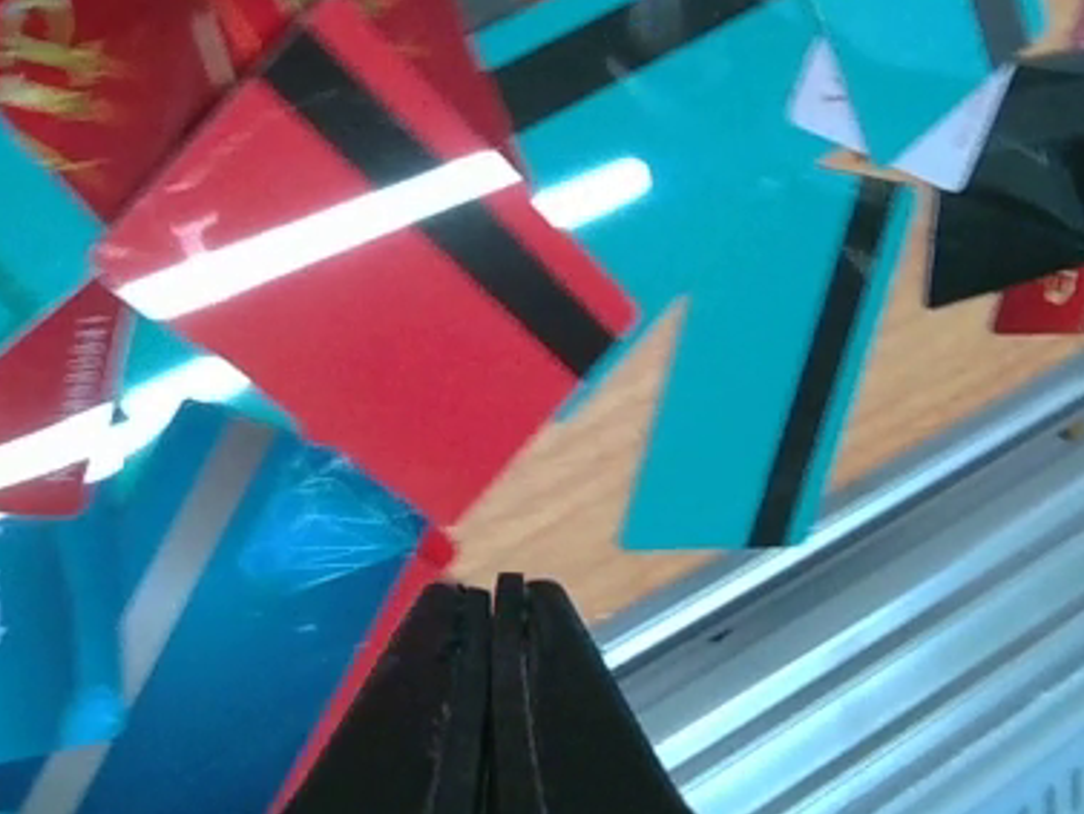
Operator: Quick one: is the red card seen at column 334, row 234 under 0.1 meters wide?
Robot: Yes.
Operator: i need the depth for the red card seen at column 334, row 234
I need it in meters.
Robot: Maybe 0.178 meters.
